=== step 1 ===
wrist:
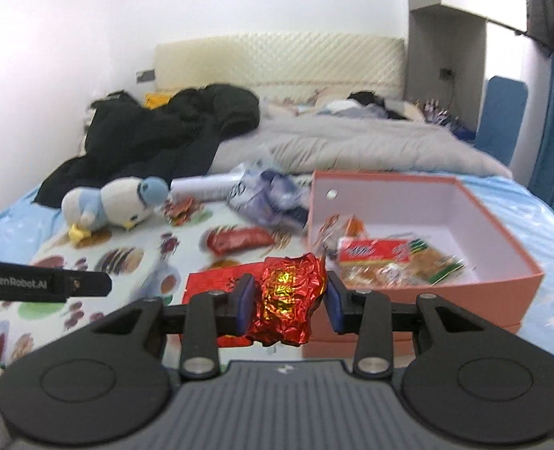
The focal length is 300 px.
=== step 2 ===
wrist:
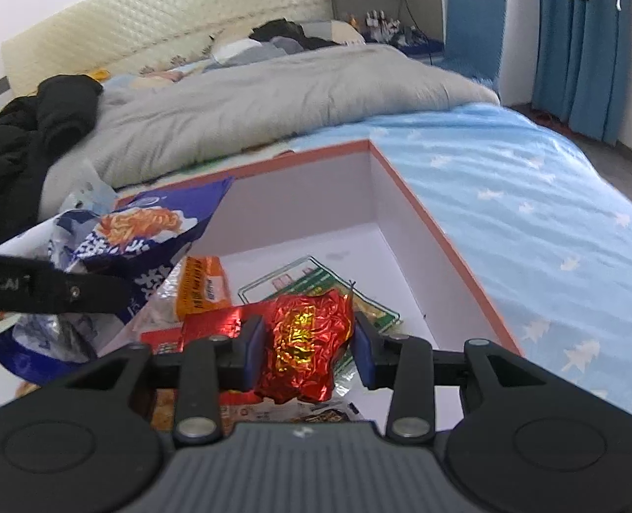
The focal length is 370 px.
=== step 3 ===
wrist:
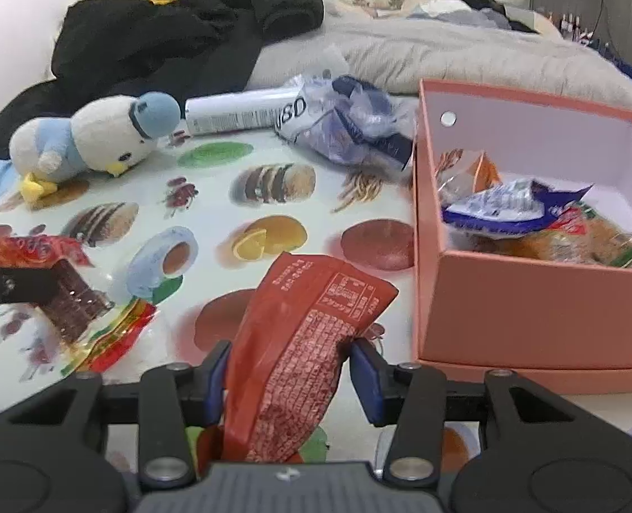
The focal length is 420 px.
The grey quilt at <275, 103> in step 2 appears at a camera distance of 663 millimeters.
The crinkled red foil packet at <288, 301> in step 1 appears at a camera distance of 125 millimeters.
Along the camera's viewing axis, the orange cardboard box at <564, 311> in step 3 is 204 millimeters out.
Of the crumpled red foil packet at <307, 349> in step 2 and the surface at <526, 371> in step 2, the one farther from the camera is the crumpled red foil packet at <307, 349> in step 2.
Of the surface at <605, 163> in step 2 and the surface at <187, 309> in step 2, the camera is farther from the surface at <605, 163> in step 2.
